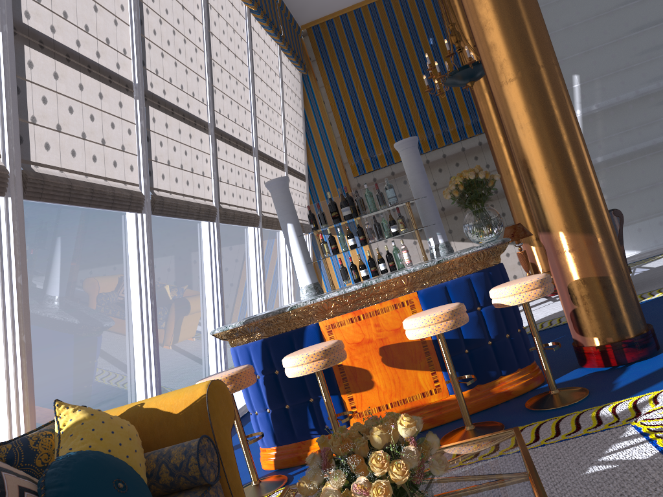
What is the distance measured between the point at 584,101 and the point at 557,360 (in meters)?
6.64

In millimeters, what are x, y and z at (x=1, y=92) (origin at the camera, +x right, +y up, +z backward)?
(-1968, 930, -3302)

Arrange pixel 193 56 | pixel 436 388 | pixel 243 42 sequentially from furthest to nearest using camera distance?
pixel 243 42
pixel 193 56
pixel 436 388

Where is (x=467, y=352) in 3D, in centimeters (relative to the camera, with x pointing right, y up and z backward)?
(85, -67, -392)

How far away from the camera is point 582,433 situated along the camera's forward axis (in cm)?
293

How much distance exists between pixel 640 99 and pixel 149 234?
849 cm

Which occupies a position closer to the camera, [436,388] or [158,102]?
[436,388]

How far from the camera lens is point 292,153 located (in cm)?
982

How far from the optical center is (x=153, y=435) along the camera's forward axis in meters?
2.74

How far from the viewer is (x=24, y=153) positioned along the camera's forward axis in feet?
11.3

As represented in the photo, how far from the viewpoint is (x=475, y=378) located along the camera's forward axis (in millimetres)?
3428

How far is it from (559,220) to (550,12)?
289 inches

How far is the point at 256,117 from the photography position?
7.95 metres

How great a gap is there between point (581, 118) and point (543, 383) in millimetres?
7039

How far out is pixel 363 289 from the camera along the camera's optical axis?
3841 mm

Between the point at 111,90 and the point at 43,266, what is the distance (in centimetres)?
2089

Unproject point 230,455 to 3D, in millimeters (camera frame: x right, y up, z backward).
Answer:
(-541, -965, -2753)

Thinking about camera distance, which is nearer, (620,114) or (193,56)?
(193,56)

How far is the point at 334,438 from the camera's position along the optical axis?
1699mm

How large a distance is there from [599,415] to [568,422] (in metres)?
0.17

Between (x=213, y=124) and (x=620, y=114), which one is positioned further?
(x=620, y=114)

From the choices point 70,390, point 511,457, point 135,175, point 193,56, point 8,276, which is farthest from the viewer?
point 70,390

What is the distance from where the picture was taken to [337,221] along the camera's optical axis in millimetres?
5139
